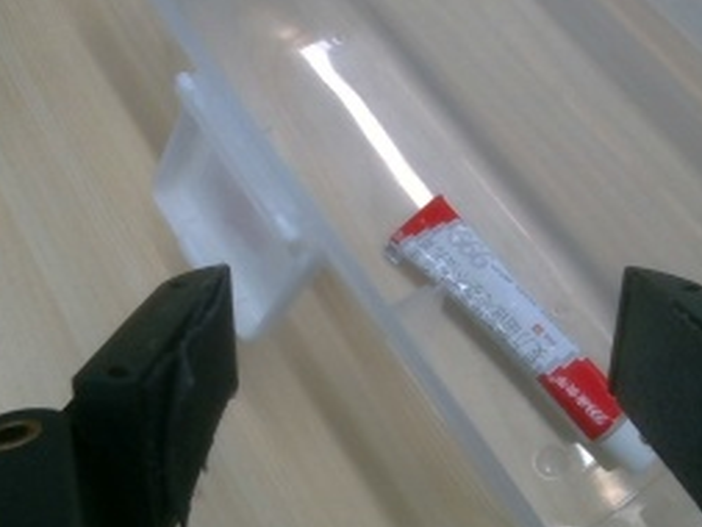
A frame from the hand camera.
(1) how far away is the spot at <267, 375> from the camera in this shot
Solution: about 24.6 cm
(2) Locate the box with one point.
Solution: <670, 112>
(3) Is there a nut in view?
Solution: no
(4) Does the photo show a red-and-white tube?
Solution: yes
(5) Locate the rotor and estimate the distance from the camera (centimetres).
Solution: not in this picture
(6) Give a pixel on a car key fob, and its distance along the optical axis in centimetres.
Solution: not in the image
